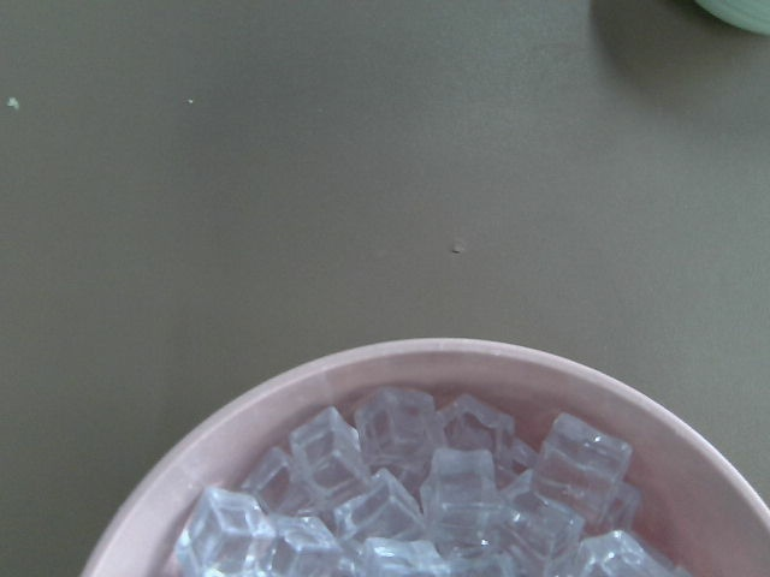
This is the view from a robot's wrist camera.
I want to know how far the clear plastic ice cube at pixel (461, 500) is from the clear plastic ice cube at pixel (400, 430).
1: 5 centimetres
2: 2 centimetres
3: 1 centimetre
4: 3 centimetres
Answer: 4
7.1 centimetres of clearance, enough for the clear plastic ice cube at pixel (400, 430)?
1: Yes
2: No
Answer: 1
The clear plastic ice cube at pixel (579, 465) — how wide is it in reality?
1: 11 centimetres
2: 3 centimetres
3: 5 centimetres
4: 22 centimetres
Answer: 2
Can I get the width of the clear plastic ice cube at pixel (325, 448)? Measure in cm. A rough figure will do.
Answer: 2 centimetres
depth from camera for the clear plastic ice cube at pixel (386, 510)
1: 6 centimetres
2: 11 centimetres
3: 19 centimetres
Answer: 3
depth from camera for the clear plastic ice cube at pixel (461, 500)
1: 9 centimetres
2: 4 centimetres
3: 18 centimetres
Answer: 3
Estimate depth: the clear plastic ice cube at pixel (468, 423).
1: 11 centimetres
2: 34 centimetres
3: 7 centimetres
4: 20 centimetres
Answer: 4
